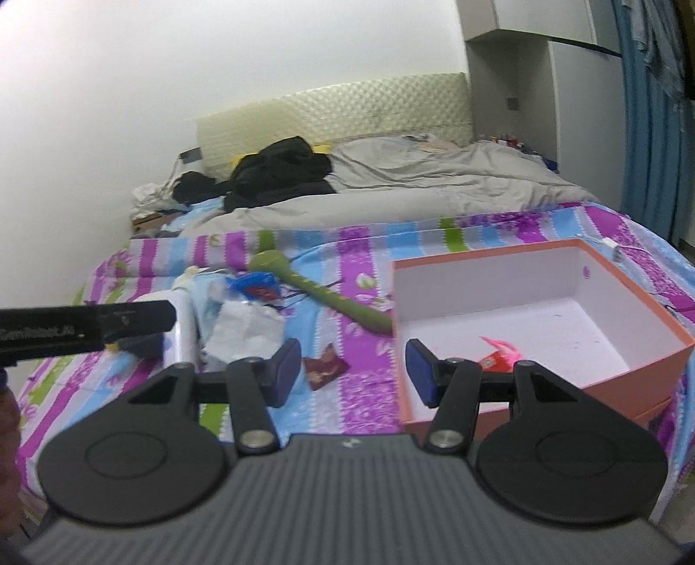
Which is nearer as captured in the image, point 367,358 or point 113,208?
point 367,358

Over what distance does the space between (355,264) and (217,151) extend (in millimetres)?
1780

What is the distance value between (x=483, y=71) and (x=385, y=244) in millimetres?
1885

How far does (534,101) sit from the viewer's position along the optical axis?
5.671 feet

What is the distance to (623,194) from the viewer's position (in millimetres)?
1769

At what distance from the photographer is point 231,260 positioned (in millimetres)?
857

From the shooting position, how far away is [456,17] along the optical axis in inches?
66.13

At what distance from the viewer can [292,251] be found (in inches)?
33.68

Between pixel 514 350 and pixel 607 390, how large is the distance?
22.2 cm

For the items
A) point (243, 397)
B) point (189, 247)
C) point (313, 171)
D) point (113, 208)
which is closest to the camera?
point (243, 397)

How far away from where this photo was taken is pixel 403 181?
113.4 centimetres

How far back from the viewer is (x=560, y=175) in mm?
1718

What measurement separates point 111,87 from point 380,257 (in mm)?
2215

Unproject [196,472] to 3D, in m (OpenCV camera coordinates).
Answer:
(-0.029, 0.038, 0.047)

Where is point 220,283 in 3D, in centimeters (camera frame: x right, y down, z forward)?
(-23.5, 2.2, 54.7)

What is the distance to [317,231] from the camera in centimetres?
84.9

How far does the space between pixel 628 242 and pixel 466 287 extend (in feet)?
1.651

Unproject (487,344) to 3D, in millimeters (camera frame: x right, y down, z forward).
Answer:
(210, 115, 461)

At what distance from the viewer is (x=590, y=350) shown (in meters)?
0.381

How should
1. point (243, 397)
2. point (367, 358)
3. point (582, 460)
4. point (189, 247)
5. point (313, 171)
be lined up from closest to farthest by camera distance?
point (582, 460), point (243, 397), point (367, 358), point (189, 247), point (313, 171)

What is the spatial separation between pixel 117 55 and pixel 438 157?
7.594 ft

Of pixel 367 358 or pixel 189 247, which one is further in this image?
pixel 189 247

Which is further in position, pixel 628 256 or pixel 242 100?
pixel 242 100
